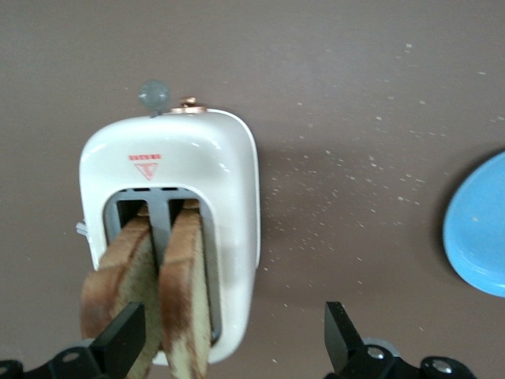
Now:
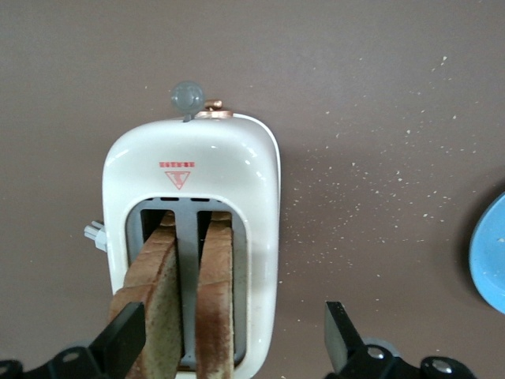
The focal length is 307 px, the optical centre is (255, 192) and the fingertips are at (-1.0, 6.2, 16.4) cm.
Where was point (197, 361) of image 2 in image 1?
[164, 332]
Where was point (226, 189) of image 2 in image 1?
[192, 177]
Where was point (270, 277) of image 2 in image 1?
[241, 260]
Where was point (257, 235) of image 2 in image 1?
[224, 220]
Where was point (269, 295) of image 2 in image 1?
[241, 278]
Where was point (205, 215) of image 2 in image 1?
[176, 204]
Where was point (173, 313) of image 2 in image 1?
[152, 295]
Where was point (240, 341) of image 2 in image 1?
[216, 321]
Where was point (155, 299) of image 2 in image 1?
[127, 280]
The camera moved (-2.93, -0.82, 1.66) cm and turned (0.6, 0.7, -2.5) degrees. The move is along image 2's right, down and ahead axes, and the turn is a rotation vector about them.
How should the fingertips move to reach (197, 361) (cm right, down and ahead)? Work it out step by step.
In image 1: (164, 332)
Lens distortion: small
Without the rotation = (164, 332) rotated by (-0.6, -0.7, 2.5) degrees = (153, 332)
Disparity in x = 153 - 197 = -44 px
Pixels from centre = 153 - 255 = -102 px
Depth = (focal length * move right - pixels from centre * move ahead) / disparity = (307 * (-2.93) - (-102) * 1.66) / (-44) = (-899.51 - (-169.32)) / (-44) = -730.19 / (-44) = 16.6 cm
Right of the camera = (x - centre x) * depth / focal length = (197 - 255) * 16.6 / 307 = -3.1 cm
Down from the camera = (y - centre y) * depth / focal length = (361 - 192) * 16.6 / 307 = 9.1 cm
From the fingertips = (right, down, depth) - fingertips = (-3.1, 9.1, 16.6) - (-1.0, 6.2, 16.4) = (-2.1, 2.9, 0.2) cm
Would closing now pinch that exact spot? no
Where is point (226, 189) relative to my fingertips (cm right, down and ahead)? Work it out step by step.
In image 1: (192, 177)
Lens distortion: small
Without the rotation = (192, 177) rotated by (-0.6, -0.7, 2.5) degrees = (189, 177)
Disparity in x = 189 - 226 = -37 px
Pixels from centre = 189 - 255 = -66 px
Depth = (focal length * move right - pixels from centre * move ahead) / disparity = (307 * (-2.93) - (-66) * 1.66) / (-37) = (-899.51 - (-109.56)) / (-37) = -789.95 / (-37) = 21.4 cm
Right of the camera = (x - centre x) * depth / focal length = (226 - 255) * 21.4 / 307 = -2.0 cm
Down from the camera = (y - centre y) * depth / focal length = (189 - 192) * 21.4 / 307 = -0.2 cm
From the fingertips = (right, down, depth) - fingertips = (-2.0, -0.2, 21.4) - (-1.0, 6.2, 16.4) = (-1.0, -6.4, 5.0) cm
Would closing now pinch that exact spot? no
